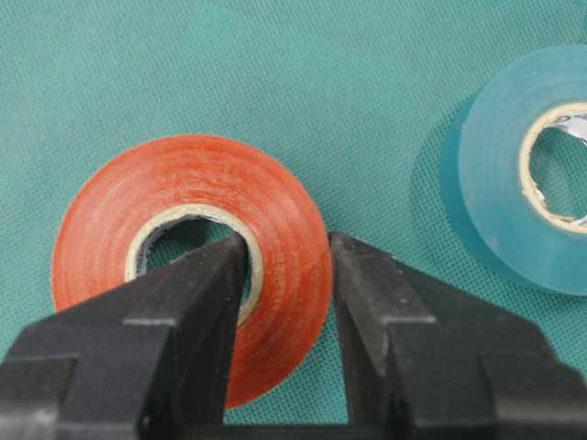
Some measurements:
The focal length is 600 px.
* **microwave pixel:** Not visible.
* **lens-to-orange tape roll seen at 293,205 distance:** 16.0cm.
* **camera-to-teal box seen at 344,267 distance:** Teal box not visible.
